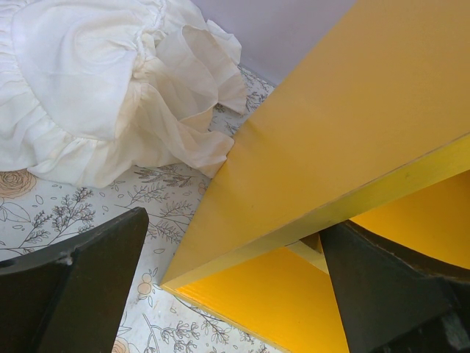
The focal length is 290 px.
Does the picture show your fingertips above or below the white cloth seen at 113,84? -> Below
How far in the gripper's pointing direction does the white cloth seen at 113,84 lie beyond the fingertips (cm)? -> 13.2 centimeters
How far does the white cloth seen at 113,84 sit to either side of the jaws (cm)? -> Left 9.9 centimeters
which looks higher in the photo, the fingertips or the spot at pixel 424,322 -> The fingertips
